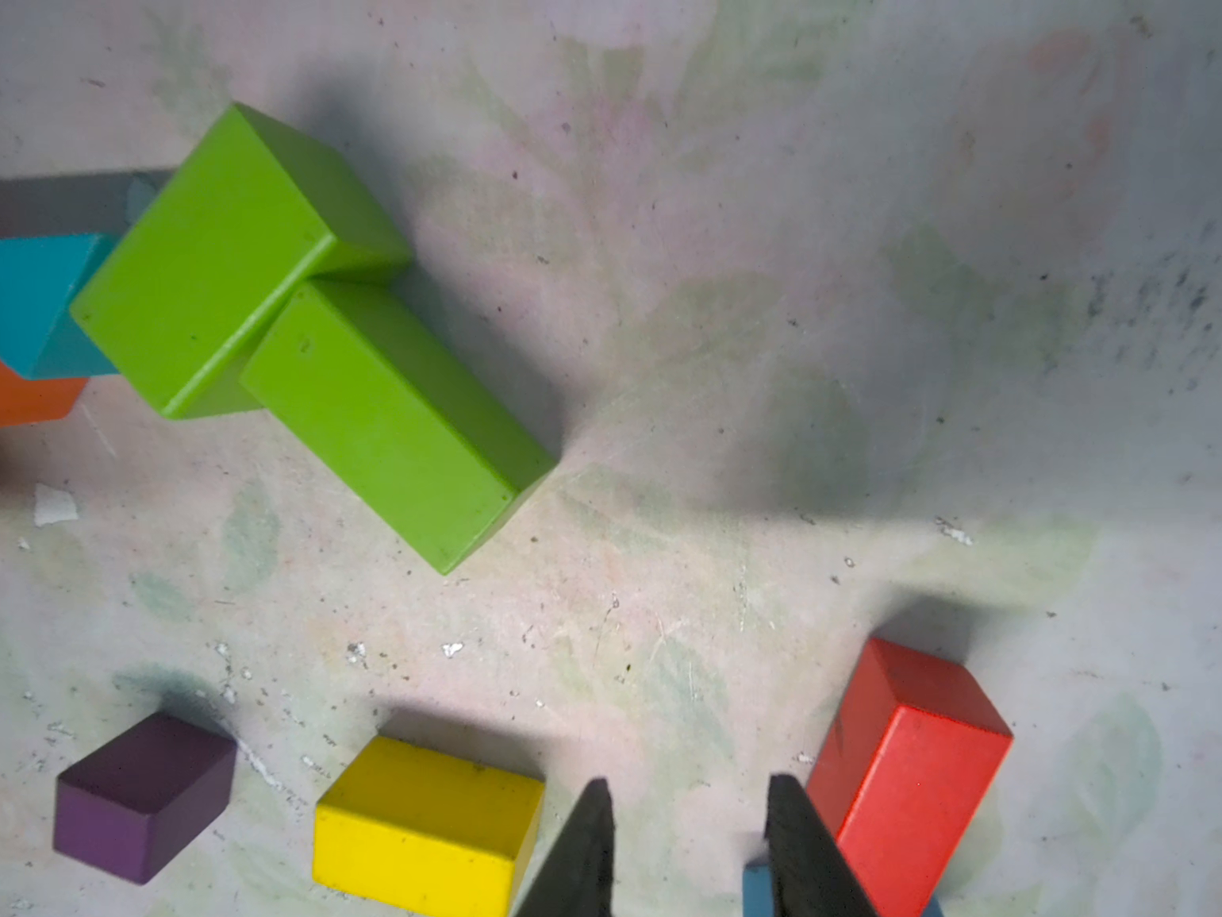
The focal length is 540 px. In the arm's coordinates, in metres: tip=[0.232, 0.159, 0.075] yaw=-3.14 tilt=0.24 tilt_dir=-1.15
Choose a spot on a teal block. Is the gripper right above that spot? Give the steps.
Teal block: pixel (40, 342)
Where the gripper would land: (699, 615)
Error right in the picture ≈ -0.148 m
Error up in the picture ≈ 0.071 m
Picture right, in the arm's axes = (cos(yaw), sin(yaw)) = (cos(-3.14), sin(-3.14)) = (-1.000, -0.002)
Picture up, in the arm's axes = (-sin(yaw), cos(yaw)) = (0.002, -1.000)
Move = error right · picture right + error up · picture up = -0.148 · (-1.000, -0.002) + 0.071 · (0.002, -1.000) = (0.148, -0.071) m
Goal = tip + move = (0.232, 0.159) + (0.148, -0.071) = (0.380, 0.088) m
Length of the move = √(0.148² + (-0.071)²) = 0.164 m
Lined up (within 0.02 m)? 0.164 ≥ 0.02, so no
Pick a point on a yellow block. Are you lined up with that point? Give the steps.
Yellow block: pixel (426, 825)
Where the gripper would land: (699, 615)
Error right in the picture ≈ -0.075 m
Error up in the picture ≈ -0.054 m
Picture right, in the arm's axes = (cos(yaw), sin(yaw)) = (cos(-3.14), sin(-3.14)) = (-1.000, -0.002)
Picture up, in the arm's axes = (-sin(yaw), cos(yaw)) = (0.002, -1.000)
Move = error right · picture right + error up · picture up = -0.075 · (-1.000, -0.002) + (-0.054) · (0.002, -1.000) = (0.075, 0.054) m
Goal = tip + move = (0.232, 0.159) + (0.075, 0.054) = (0.307, 0.213) m
Length of the move = √(0.075² + 0.054²) = 0.092 m
Lined up (within 0.02 m)? 0.092 ≥ 0.02, so no
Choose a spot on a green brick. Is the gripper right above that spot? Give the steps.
Green brick: pixel (262, 216)
Where the gripper would land: (699, 615)
Error right in the picture ≈ -0.089 m
Error up in the picture ≈ 0.095 m
Picture right, in the arm's axes = (cos(yaw), sin(yaw)) = (cos(-3.14), sin(-3.14)) = (-1.000, -0.002)
Picture up, in the arm's axes = (-sin(yaw), cos(yaw)) = (0.002, -1.000)
Move = error right · picture right + error up · picture up = -0.089 · (-1.000, -0.002) + 0.095 · (0.002, -1.000) = (0.089, -0.095) m
Goal = tip + move = (0.232, 0.159) + (0.089, -0.095) = (0.321, 0.064) m
Length of the move = √(0.089² + (-0.095)²) = 0.130 m
Lined up (within 0.02 m)? 0.130 ≥ 0.02, so no
